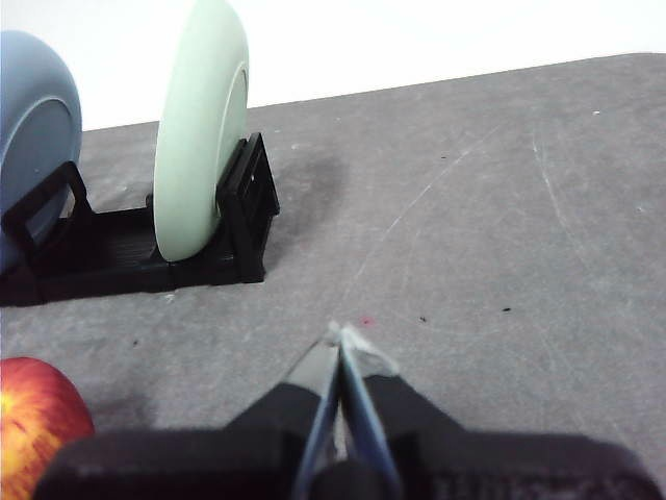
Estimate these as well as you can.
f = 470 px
Hand placement for shoving the apple at pixel (45, 414) away from the gripper: left or right side of it, from the camera's view?
=> right
If the image is split into two equal columns numbered 0 and 1 from the left, which holds the apple at pixel (45, 414), column 0 or column 1?
=> column 0
